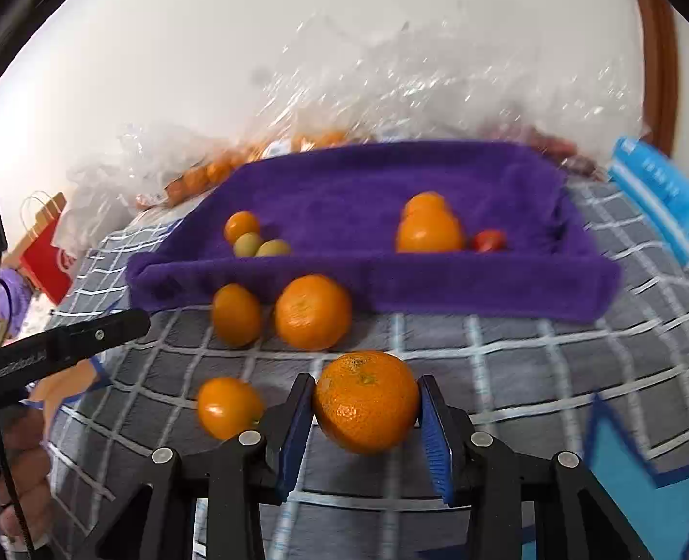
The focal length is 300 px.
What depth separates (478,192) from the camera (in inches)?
9.74

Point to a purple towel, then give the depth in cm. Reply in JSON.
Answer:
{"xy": [360, 277], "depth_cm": 16.2}

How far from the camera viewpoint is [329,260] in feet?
0.53

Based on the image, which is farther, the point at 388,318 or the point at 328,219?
the point at 328,219

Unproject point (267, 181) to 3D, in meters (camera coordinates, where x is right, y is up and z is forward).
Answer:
(-0.091, 0.116, 0.330)

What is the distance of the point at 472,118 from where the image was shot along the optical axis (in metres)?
0.28

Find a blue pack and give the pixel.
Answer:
[670, 204]

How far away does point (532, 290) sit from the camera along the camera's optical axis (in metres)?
0.14

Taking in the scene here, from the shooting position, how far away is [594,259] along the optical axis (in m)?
0.12

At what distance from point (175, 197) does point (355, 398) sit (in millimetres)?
453

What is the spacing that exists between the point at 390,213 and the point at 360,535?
8.84 inches

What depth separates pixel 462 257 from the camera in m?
0.14

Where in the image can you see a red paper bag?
[46, 258]

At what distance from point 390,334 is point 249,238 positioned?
13.2 cm

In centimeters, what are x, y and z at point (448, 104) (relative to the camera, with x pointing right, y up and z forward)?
(11.2, 20.1, 28.0)

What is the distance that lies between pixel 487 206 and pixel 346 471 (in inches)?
8.75

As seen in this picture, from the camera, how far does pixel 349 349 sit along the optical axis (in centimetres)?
15.8

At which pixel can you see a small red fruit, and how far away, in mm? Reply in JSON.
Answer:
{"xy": [490, 241], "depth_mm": 166}

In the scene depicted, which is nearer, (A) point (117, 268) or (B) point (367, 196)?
(B) point (367, 196)

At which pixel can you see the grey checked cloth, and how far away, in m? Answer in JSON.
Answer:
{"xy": [506, 364], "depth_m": 0.128}

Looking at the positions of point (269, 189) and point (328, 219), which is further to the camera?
point (269, 189)

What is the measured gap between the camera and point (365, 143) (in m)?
0.31
